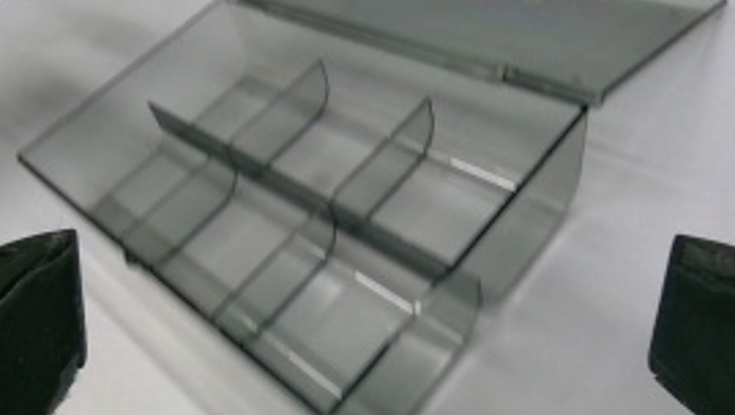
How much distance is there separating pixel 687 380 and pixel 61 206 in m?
0.276

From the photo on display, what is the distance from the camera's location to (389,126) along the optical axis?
262 millimetres

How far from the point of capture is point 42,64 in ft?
1.219

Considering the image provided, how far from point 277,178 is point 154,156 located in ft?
0.253

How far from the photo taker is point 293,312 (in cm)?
21.3

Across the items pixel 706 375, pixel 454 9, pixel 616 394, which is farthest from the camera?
pixel 454 9

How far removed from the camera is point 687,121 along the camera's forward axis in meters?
0.236

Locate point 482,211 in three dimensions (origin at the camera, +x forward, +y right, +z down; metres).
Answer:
(0.225, 0.042, 0.002)

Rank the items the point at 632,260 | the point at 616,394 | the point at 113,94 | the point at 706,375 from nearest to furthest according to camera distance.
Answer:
1. the point at 706,375
2. the point at 616,394
3. the point at 632,260
4. the point at 113,94

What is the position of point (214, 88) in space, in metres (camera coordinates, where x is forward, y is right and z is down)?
(0.298, -0.079, -0.061)

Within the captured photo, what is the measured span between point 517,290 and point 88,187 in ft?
0.625

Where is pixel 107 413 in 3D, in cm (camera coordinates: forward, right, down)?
(20.3, -9.3, 7.4)

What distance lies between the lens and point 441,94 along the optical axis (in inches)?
8.90

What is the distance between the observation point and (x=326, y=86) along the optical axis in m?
0.272

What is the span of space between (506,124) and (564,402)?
0.309 ft

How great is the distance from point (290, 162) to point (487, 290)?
4.40 inches

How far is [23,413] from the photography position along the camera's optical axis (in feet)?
0.223

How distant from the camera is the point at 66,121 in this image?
9.57 inches

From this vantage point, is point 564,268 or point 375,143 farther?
point 375,143

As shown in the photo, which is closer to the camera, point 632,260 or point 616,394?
point 616,394

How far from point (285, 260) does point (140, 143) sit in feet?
0.339

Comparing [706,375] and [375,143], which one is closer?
[706,375]

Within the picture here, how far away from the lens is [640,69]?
0.824ft
